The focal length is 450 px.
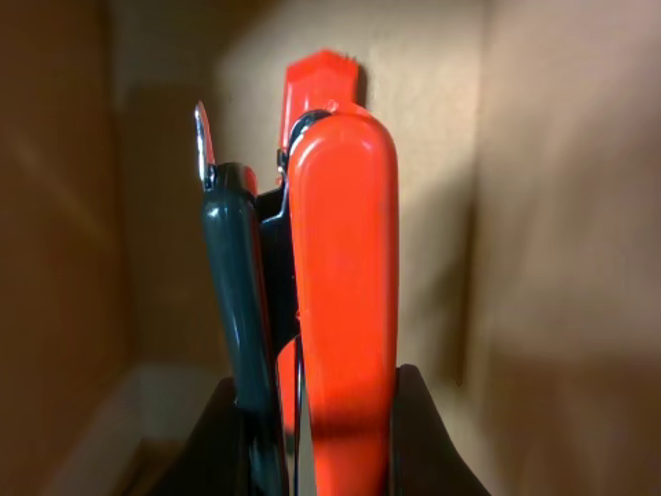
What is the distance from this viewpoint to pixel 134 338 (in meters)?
0.18

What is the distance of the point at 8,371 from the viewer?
0.11 metres

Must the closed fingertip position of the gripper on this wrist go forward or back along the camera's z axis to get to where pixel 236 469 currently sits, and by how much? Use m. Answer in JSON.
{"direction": "back", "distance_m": 0.039}

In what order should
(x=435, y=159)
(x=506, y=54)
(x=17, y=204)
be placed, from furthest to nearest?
(x=435, y=159)
(x=506, y=54)
(x=17, y=204)

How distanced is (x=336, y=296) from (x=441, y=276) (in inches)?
4.50

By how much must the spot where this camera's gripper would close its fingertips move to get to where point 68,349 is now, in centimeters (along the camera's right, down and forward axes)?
(-7.7, -0.3, 3.9)

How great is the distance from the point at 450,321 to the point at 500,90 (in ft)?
0.28

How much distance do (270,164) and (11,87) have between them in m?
0.08

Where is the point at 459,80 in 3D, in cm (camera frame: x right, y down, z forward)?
(4.5, -5.8, 15.7)

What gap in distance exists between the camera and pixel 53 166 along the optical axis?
127mm

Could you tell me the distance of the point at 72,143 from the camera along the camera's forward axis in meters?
0.14

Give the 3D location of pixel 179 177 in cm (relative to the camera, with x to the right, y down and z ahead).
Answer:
(-5.6, -2.6, 16.2)

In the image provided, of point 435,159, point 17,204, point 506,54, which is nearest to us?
point 17,204

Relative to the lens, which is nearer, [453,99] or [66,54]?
[66,54]

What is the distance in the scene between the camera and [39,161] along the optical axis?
0.395 ft

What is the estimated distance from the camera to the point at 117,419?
6.53 inches

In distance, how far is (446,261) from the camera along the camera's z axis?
170mm

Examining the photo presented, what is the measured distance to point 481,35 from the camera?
6.01 inches

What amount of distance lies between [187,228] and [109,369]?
0.06 meters

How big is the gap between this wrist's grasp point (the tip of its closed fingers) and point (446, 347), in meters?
0.10

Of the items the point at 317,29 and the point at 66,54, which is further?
the point at 317,29

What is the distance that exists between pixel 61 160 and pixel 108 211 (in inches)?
1.14

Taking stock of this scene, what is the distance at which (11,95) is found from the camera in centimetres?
10.9

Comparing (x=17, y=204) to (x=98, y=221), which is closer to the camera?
(x=17, y=204)

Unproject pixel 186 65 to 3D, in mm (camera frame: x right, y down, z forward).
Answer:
(-50, -64, 154)

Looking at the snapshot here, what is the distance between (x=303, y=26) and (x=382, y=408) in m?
0.13

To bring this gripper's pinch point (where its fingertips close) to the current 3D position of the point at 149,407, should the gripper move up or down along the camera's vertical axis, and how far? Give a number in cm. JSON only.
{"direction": "down", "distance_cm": 3.2}
